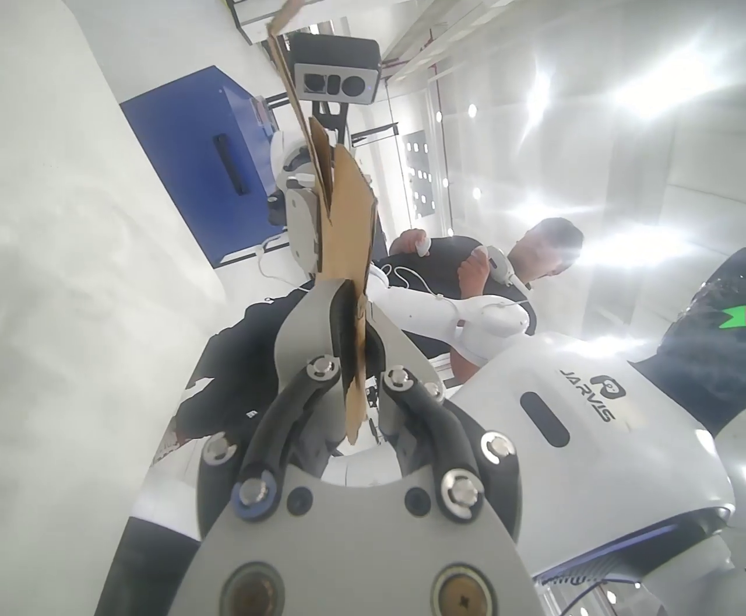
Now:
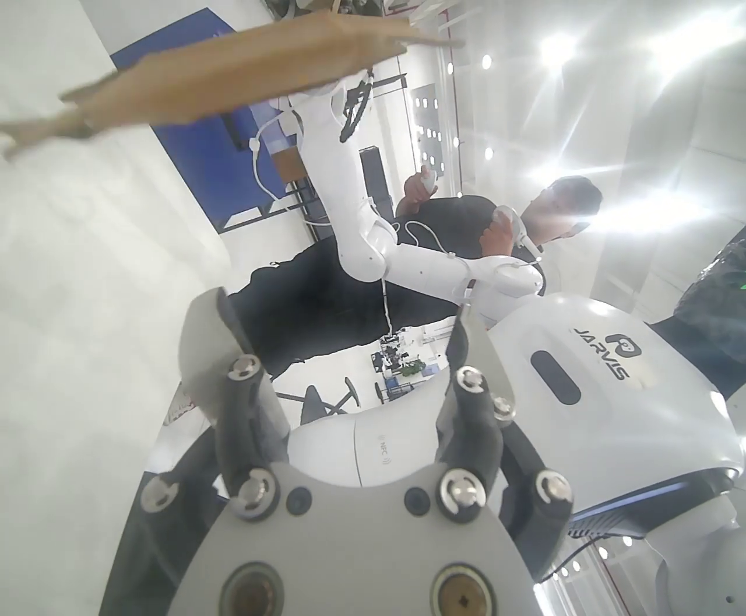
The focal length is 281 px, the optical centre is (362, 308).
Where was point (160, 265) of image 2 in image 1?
[158, 304]
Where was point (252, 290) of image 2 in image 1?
[244, 326]
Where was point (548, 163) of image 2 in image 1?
[533, 202]
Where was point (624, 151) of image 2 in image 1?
[605, 191]
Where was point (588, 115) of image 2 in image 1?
[569, 157]
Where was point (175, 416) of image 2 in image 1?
[159, 457]
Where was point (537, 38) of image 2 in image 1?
[519, 88]
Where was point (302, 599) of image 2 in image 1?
on the gripper
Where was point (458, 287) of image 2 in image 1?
[448, 328]
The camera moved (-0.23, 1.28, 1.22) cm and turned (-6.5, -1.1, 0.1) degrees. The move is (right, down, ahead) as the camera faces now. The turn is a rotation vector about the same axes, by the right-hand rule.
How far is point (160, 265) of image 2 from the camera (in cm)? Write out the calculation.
In image 1: (158, 304)
Lens distortion: small
Corrected for the turn = (158, 304) rotated by (6.5, 1.1, -0.1) degrees = (165, 273)
Parallax in y = 273 − 265 = 8 px, too small to triangulate
Depth by eye ≈ 42.3 cm
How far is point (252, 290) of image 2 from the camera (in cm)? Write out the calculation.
In image 1: (244, 326)
Lens distortion: small
Corrected for the turn = (244, 326) rotated by (6.5, 1.1, -0.1) degrees = (250, 294)
Parallax in y = 294 − 290 = 4 px, too small to triangulate
Depth by eye ≈ 99.4 cm
